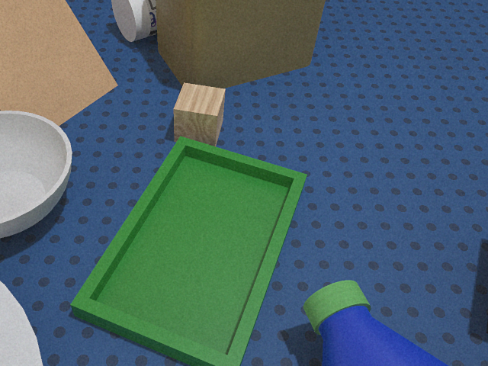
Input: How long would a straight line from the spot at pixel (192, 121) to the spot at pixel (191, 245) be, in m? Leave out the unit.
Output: 0.10
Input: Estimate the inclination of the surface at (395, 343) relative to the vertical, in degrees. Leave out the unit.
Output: 58
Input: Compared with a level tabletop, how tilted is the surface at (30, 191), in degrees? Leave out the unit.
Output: 0
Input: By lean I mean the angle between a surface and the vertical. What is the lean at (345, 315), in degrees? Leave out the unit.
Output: 73
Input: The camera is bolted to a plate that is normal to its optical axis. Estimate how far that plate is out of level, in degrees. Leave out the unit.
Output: 42
